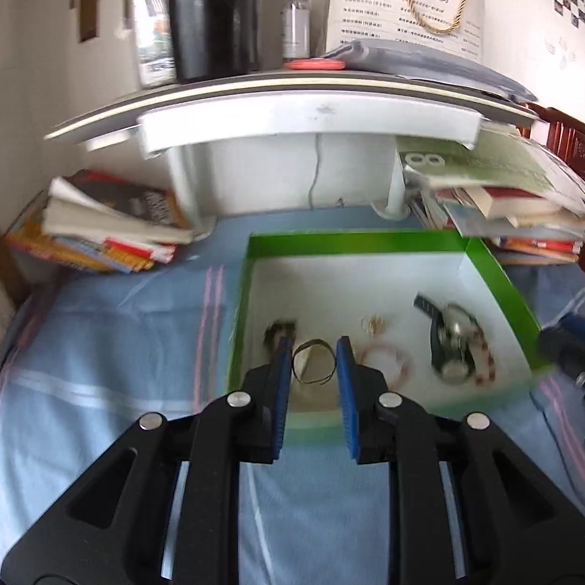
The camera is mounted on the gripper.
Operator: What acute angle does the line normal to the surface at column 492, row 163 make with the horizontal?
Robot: 82°.
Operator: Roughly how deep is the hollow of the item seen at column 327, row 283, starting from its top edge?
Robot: 6.9cm.
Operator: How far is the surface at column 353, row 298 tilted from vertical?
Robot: 84°.
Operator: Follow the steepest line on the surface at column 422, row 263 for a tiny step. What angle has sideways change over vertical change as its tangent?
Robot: 13°.
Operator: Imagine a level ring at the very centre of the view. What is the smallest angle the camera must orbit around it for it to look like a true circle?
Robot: 45°.
